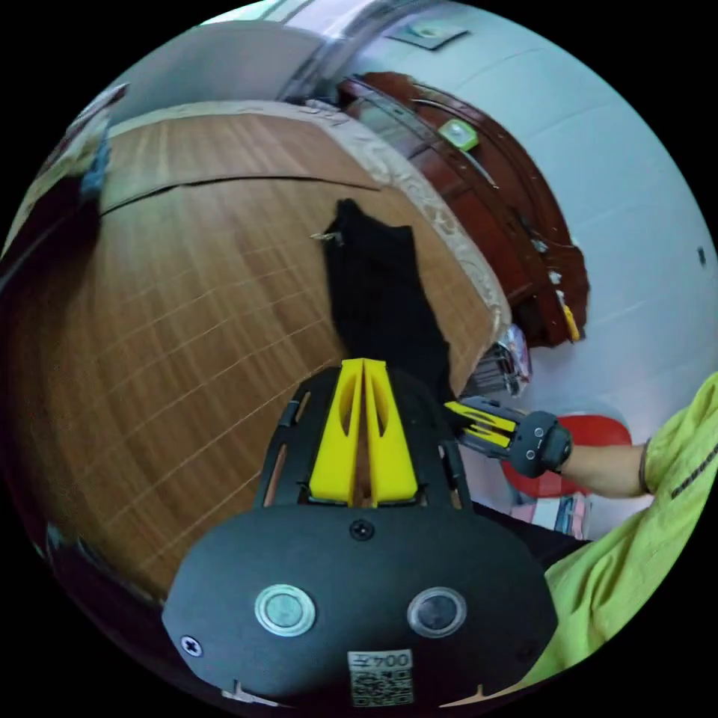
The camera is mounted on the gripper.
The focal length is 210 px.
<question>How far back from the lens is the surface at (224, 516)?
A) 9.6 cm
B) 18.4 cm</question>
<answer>B</answer>
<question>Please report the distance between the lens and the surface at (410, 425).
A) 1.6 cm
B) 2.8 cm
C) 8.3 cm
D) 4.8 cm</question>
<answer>C</answer>
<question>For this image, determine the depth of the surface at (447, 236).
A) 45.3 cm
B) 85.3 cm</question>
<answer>B</answer>
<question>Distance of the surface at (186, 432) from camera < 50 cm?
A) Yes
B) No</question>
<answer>A</answer>
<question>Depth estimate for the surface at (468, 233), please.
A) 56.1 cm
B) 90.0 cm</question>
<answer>B</answer>
